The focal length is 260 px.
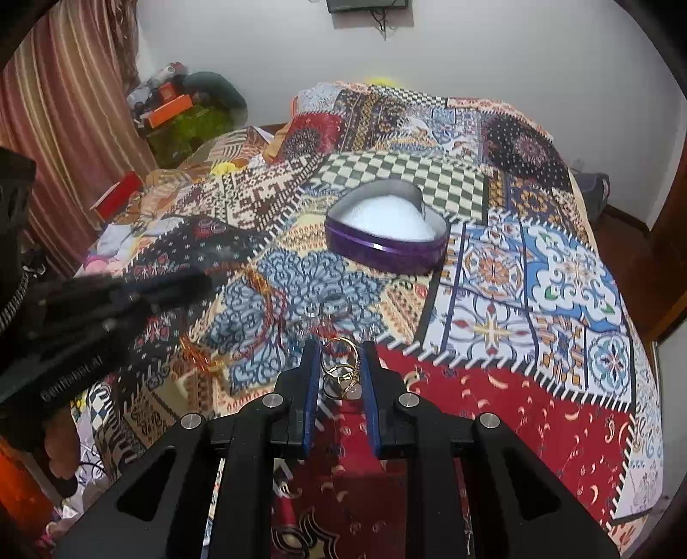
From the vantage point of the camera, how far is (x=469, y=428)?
0.065 m

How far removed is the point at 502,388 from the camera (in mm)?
119

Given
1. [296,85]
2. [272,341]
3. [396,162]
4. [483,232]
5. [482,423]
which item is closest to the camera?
[482,423]

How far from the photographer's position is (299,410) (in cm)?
7.6

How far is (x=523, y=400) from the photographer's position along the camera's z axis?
114 millimetres

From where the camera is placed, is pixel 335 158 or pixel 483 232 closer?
pixel 483 232

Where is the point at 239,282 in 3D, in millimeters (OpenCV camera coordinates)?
(-79, -1, 212)

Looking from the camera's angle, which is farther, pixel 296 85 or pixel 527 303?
pixel 296 85

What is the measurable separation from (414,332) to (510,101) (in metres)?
1.500

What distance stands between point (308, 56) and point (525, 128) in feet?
4.053

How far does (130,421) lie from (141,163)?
1.928m

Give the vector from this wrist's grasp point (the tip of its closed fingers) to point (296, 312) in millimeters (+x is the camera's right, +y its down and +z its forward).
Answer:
(-28, -17, 56)

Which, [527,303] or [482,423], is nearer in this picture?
[482,423]

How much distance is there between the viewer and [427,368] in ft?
0.482

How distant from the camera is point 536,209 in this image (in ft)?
0.842

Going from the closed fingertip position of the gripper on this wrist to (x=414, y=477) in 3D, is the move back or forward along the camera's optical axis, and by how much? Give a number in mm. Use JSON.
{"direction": "back", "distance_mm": 79}

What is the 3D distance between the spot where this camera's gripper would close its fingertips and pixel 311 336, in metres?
0.043

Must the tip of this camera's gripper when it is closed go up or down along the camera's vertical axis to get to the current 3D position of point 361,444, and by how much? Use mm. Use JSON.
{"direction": "down", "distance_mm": 37}

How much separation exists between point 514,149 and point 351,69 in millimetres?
1092

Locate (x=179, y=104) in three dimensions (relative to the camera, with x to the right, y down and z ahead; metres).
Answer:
(-0.894, -1.035, 1.066)

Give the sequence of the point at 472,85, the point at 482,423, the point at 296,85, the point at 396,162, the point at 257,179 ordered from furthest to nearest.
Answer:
1. the point at 296,85
2. the point at 472,85
3. the point at 257,179
4. the point at 396,162
5. the point at 482,423

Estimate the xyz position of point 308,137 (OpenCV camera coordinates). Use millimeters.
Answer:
(-65, -365, 587)

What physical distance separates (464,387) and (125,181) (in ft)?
4.644

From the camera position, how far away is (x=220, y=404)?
0.139 metres

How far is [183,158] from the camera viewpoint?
133.9 centimetres

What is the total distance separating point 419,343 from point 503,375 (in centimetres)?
5.9

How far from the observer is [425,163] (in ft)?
0.997
